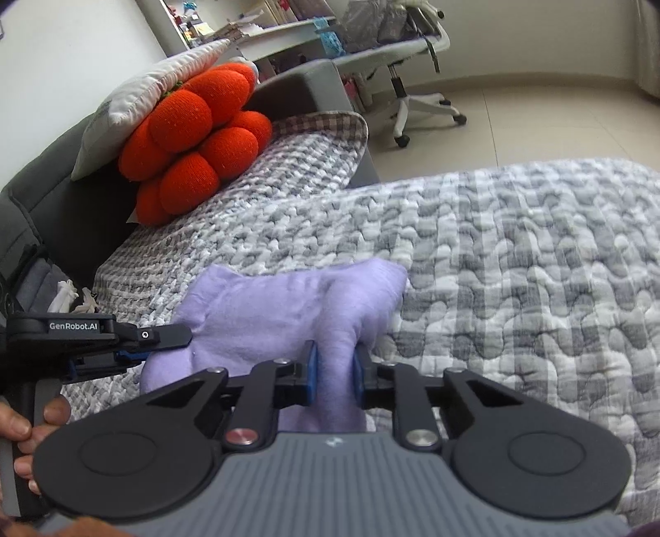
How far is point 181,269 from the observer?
1.183ft

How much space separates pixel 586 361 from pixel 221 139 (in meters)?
0.636

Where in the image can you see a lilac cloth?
[288, 306]

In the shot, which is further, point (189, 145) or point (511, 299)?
point (189, 145)

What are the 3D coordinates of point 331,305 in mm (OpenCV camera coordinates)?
(0, 15, 151)

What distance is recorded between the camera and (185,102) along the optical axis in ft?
1.526

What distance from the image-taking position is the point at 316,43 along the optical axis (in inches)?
56.83

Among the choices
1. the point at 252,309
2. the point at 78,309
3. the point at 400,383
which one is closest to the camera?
the point at 400,383

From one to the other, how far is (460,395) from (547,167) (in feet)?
0.910

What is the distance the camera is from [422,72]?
1651 millimetres

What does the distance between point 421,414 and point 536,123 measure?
1.532 metres

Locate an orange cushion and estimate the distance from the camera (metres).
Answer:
[192, 141], 0.517 metres

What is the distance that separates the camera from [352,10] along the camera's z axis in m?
1.061

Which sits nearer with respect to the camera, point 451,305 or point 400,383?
point 400,383

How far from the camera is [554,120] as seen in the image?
3.344 ft

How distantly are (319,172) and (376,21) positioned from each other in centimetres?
107.8

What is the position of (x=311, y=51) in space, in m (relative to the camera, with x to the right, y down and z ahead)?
(-0.127, -1.389, 1.552)

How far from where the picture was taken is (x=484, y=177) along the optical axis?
0.257m

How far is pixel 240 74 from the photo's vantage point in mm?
523
